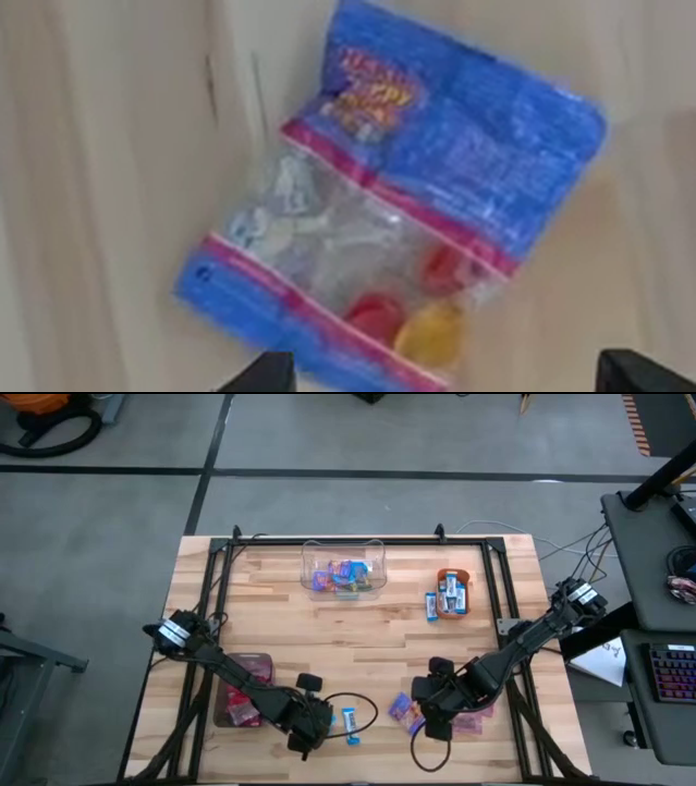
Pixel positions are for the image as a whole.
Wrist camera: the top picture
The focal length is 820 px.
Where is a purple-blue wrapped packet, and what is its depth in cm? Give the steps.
Pixel: (390, 204)
Opposite edges: (279, 142), (509, 274)
Size in pixels = √((509 − 279)² + (274 − 142)²) = 265 px
Real size ≈ 6.6 cm
Distance = focal length × real size / size in pixels = 820 × 6.6 / 265 = 20.4 cm
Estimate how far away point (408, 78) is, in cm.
19.7
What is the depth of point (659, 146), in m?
0.203
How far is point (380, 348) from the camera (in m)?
0.206
